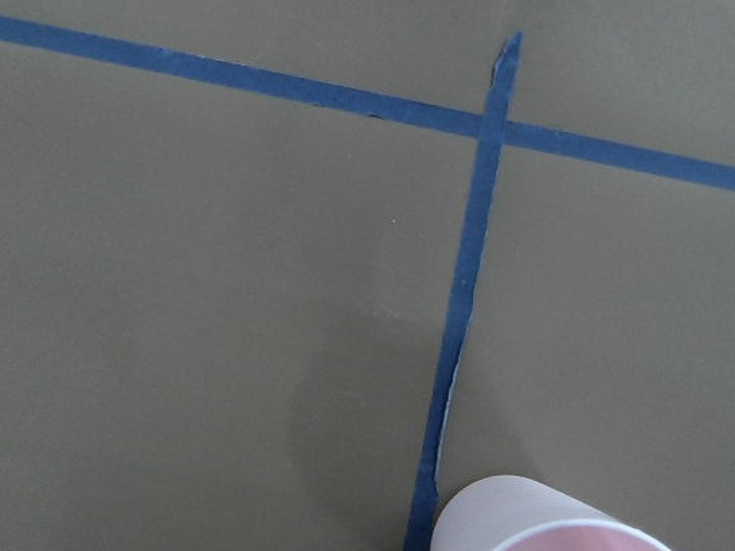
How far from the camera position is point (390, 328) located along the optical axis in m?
0.245

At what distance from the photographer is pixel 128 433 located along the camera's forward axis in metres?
0.241

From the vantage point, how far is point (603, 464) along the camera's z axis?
0.244 meters

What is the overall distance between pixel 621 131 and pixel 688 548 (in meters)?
0.169

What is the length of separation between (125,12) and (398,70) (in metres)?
0.110

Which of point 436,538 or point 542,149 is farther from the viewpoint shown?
point 542,149

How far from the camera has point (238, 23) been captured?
25.1 centimetres

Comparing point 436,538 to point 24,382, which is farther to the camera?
point 24,382

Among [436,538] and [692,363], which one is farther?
[692,363]

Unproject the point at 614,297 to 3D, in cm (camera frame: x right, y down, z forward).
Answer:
(9.9, 0.9, 24.8)

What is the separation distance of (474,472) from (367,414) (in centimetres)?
4.8

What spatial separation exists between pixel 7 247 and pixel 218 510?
0.129 metres

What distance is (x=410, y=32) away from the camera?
25.2 cm

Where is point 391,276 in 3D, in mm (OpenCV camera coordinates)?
(10, 0, 246)

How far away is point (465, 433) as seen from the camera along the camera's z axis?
24.4 cm

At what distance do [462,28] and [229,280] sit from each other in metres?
0.138

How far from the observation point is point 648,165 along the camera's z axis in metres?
0.251

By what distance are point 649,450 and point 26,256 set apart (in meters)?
0.255

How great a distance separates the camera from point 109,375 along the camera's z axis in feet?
0.795

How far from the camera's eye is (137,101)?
0.248m

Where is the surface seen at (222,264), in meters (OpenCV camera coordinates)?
(-0.056, -0.004, 0.245)
